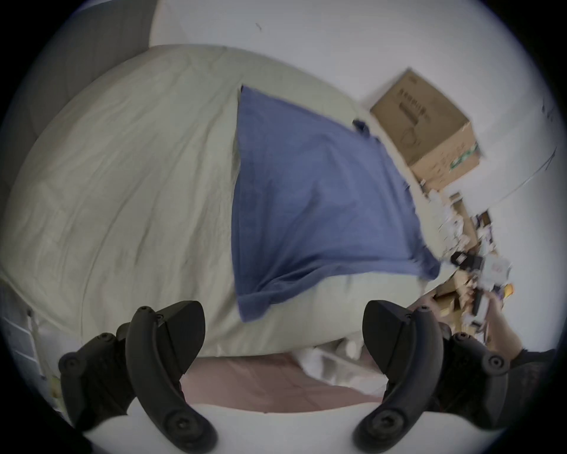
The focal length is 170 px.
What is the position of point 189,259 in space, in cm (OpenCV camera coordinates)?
(-9.8, 3.4, 15.6)

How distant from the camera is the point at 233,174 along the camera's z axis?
0.22 meters

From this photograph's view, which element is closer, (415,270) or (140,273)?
(140,273)

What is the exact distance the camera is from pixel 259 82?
0.37 metres

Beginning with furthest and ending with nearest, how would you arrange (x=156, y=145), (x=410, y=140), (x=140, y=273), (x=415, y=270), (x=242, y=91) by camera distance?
(x=410, y=140) > (x=415, y=270) > (x=242, y=91) > (x=156, y=145) > (x=140, y=273)

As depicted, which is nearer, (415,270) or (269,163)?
(269,163)

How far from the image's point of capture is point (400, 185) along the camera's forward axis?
0.50 m

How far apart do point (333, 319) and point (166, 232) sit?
246 mm

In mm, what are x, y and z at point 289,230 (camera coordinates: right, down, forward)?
(7, 3, 225)

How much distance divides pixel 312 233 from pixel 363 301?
0.15 metres

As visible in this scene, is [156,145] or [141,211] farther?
[156,145]

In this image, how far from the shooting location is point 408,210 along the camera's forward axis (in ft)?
1.51

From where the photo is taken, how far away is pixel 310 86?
1.752ft

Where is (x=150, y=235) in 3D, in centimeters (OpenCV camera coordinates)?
(-14.3, 0.8, 14.3)

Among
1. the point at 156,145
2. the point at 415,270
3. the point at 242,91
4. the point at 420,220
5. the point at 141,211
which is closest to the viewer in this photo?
the point at 141,211

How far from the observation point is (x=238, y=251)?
184 millimetres

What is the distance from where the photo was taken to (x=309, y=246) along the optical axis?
232 millimetres

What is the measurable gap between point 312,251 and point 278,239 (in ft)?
0.18

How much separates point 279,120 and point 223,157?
179 millimetres

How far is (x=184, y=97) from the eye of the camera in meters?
0.23

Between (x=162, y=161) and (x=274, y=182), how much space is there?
164 mm

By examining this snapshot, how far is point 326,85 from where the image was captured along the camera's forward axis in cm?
68.4

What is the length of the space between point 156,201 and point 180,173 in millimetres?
49
